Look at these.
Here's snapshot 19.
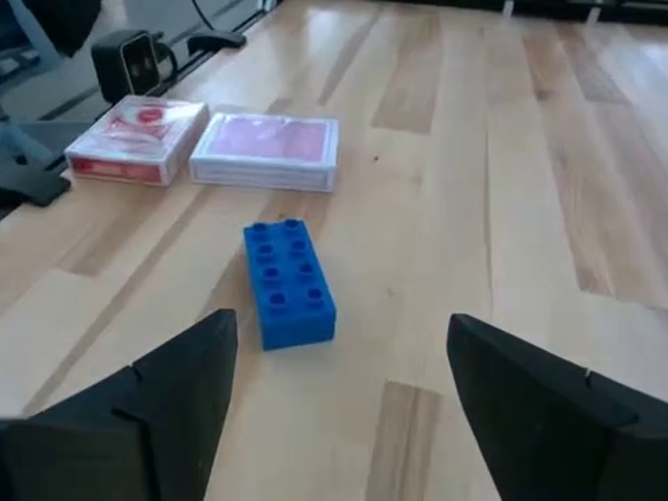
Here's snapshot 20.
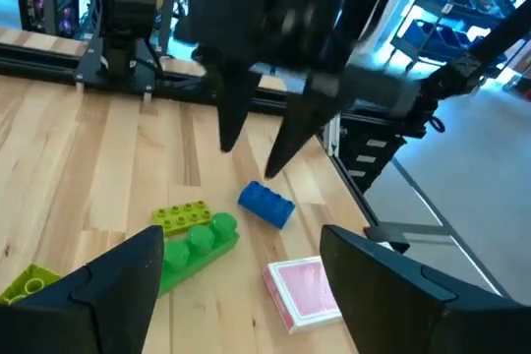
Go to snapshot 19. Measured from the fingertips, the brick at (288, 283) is 3.7 inches away.
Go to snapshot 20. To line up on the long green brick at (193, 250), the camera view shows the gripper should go down.
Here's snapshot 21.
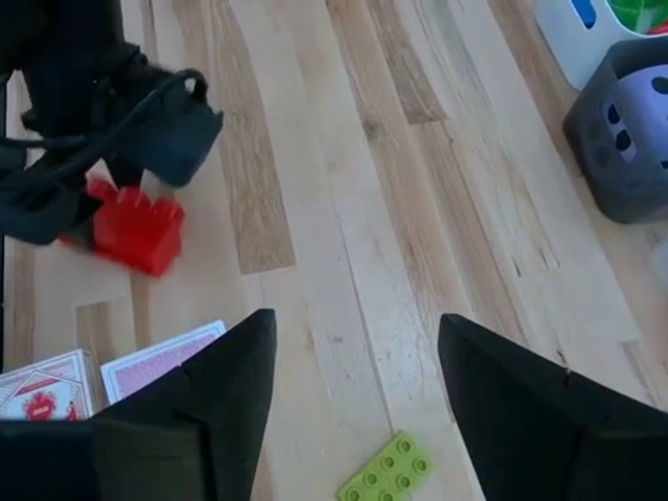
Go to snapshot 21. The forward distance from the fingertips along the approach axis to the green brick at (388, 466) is 5.9 inches.
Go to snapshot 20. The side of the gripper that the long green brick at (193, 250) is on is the left.
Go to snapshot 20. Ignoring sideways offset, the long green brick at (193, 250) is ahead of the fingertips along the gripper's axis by 6.6 inches.
